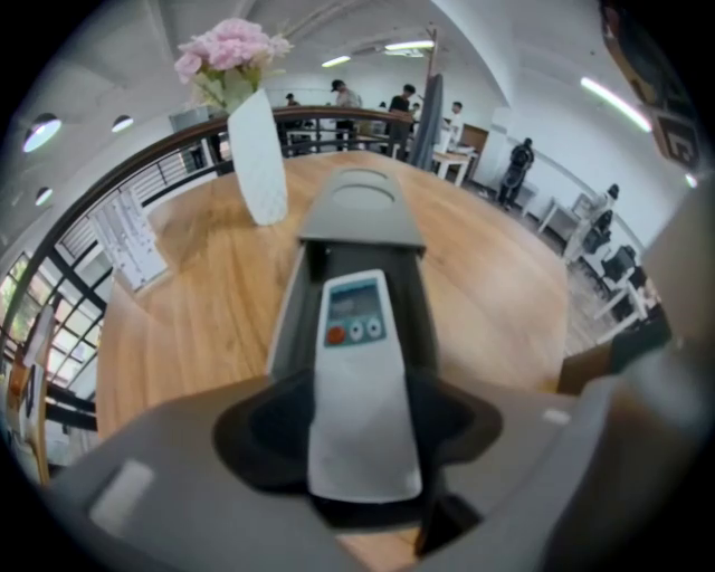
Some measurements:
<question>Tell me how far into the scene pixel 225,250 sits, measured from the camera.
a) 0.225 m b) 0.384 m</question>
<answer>a</answer>
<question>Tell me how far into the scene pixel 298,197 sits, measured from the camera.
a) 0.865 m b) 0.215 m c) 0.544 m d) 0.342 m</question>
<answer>d</answer>
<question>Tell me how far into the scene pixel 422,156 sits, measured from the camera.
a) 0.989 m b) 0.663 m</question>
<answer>a</answer>
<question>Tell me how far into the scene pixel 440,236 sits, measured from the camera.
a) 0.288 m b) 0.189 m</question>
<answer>a</answer>
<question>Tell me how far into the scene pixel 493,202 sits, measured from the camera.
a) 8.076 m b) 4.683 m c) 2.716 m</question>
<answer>c</answer>
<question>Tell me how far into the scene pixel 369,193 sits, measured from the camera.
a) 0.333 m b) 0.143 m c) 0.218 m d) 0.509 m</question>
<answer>c</answer>
